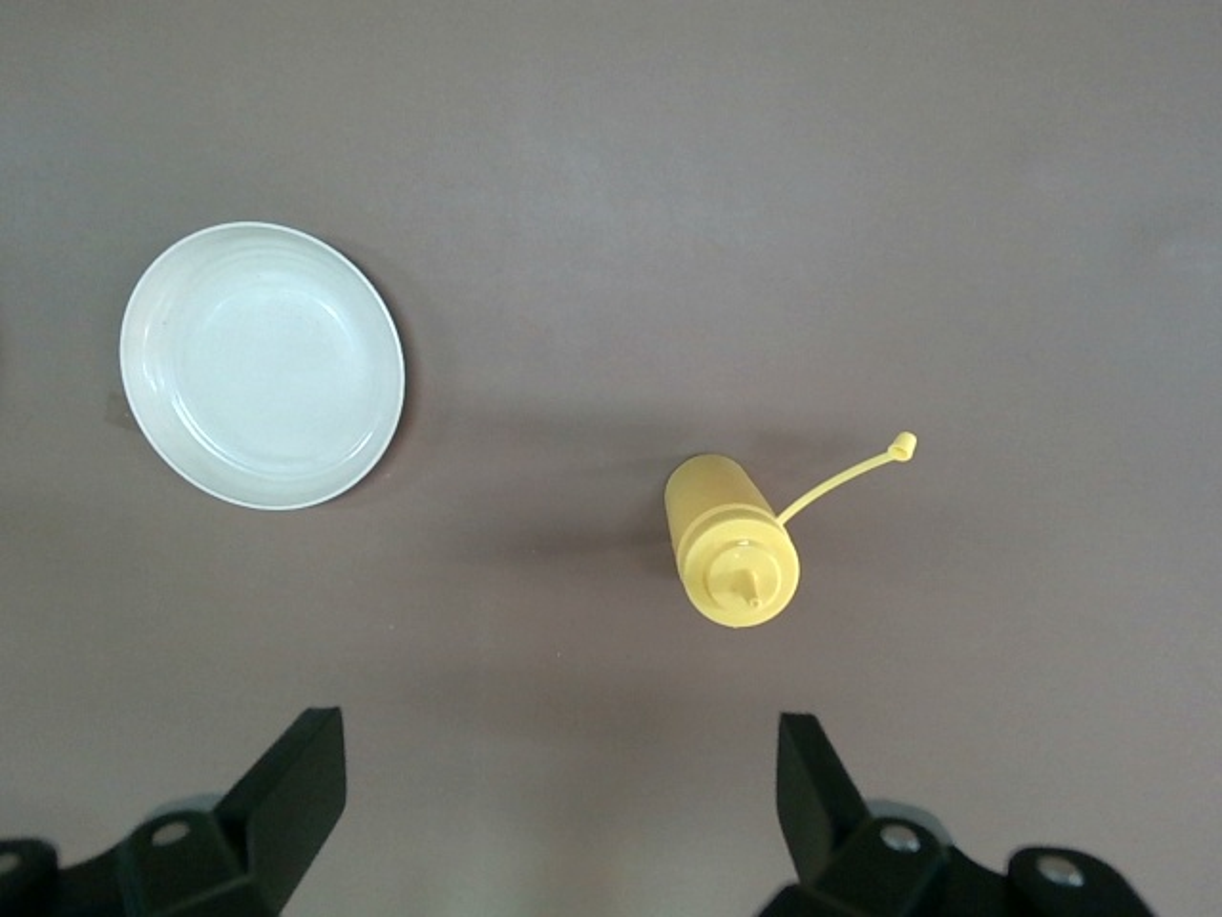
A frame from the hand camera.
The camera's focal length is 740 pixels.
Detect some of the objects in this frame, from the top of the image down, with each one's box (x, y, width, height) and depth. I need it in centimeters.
- white plate: [120, 222, 285, 288]; 52.6 cm
- yellow squeeze bottle: [664, 432, 252, 197]; 38.0 cm

